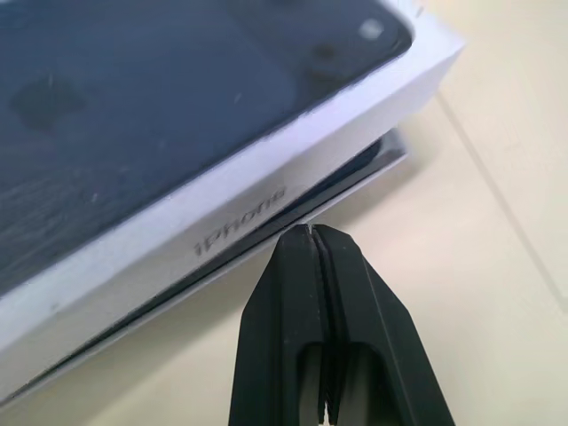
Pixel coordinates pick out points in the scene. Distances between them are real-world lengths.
range point x=382, y=99 to point x=119, y=253	8.7 centimetres.
point x=238, y=351 depth from viewpoint	6.3 centimetres.
point x=57, y=331 distance from lens	8.6 centimetres.
true distance point x=57, y=331 to point x=380, y=53	12.4 centimetres.
sensor-to-point x=382, y=99 distance	10.8 centimetres.
nearest pick (point x=119, y=253, point x=147, y=395)	Point x=119, y=253.
